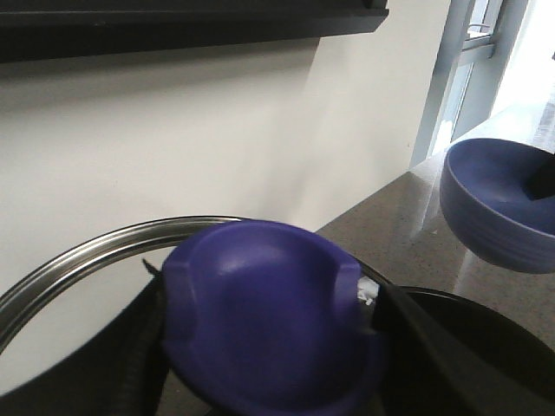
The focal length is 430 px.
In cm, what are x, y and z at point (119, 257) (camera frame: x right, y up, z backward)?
(-6.6, -2.8, -17.9)

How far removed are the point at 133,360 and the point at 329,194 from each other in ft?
1.897

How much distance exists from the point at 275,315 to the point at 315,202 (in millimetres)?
507

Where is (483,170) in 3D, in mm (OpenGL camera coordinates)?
(205, 20, -430)

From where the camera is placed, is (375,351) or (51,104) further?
(51,104)

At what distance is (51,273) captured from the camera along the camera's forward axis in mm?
163

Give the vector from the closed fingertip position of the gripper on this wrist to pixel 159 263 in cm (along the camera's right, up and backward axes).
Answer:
(-5.3, 0.0, -7.7)

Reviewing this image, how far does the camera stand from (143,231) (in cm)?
18.9

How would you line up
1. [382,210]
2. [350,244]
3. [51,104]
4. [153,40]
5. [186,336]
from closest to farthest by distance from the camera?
[186,336] → [153,40] → [51,104] → [350,244] → [382,210]

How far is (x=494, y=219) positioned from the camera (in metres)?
0.334

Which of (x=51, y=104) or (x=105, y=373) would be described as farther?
(x=51, y=104)

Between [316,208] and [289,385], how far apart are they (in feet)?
1.748

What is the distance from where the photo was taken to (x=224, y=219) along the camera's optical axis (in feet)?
0.701

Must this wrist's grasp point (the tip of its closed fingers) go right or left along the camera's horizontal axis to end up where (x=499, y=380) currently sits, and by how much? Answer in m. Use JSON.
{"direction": "right", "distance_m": 0.035}

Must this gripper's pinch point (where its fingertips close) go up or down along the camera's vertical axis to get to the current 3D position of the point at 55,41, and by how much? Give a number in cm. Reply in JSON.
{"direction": "up", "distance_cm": 10.3}

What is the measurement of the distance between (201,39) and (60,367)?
0.785 feet

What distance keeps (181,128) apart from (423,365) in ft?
1.055

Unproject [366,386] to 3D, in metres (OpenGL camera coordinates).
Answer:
(0.015, -0.034, -0.075)

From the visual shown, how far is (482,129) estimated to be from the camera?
1.174 m

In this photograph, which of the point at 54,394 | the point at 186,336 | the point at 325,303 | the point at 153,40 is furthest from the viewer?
the point at 153,40

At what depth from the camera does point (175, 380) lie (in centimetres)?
6.8

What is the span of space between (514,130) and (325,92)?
899 millimetres

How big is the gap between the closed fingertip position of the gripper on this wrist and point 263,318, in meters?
0.009

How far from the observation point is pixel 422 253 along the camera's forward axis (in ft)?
2.056

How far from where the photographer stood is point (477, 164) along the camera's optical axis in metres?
0.429

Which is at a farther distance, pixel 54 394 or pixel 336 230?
pixel 336 230

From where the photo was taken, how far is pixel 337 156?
0.613 metres
